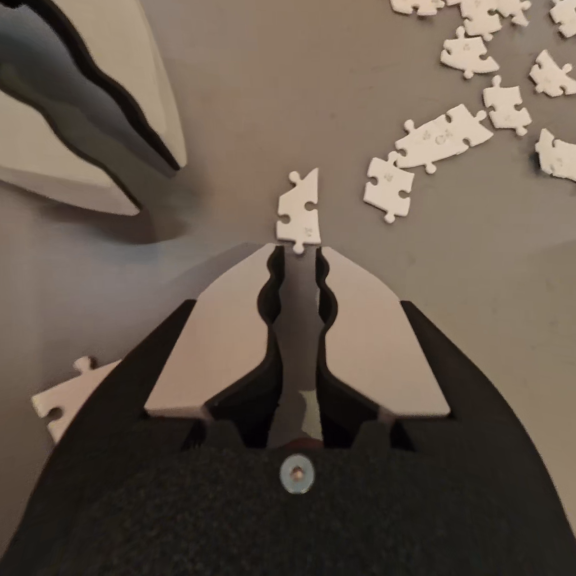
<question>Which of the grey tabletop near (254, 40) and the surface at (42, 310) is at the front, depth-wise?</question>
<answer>The surface at (42, 310).</answer>
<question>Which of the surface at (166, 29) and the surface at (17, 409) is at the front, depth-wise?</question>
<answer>The surface at (17, 409).</answer>
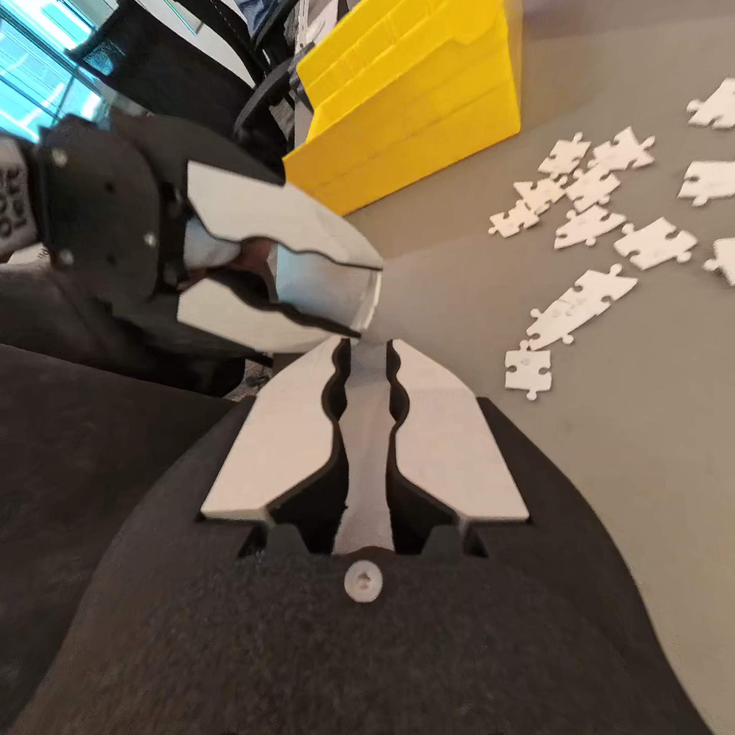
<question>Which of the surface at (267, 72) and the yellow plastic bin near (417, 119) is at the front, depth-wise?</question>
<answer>The yellow plastic bin near (417, 119).</answer>
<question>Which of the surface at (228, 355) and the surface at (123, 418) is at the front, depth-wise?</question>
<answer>The surface at (123, 418).</answer>
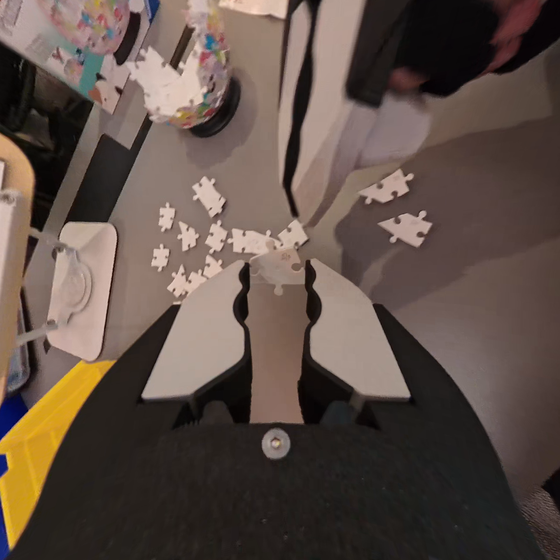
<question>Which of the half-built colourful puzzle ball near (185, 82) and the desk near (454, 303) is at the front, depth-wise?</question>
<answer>The desk.</answer>
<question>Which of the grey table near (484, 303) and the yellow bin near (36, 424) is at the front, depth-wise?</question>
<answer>The grey table.</answer>
